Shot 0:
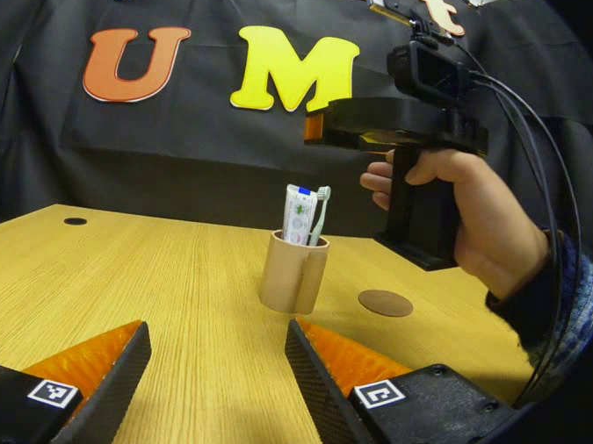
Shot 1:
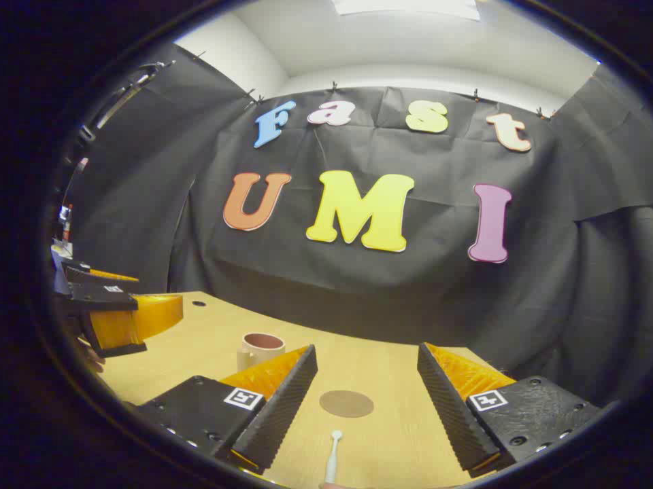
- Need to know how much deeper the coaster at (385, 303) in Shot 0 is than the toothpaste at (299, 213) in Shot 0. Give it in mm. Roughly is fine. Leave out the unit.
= 54
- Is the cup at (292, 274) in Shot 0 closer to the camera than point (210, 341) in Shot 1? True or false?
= True.
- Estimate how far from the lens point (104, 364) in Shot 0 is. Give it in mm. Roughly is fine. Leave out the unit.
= 81
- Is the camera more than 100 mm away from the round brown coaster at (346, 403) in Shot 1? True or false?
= True.
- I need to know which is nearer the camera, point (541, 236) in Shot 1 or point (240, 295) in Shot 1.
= point (541, 236) in Shot 1
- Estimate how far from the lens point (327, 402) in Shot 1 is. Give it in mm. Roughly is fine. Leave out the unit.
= 305
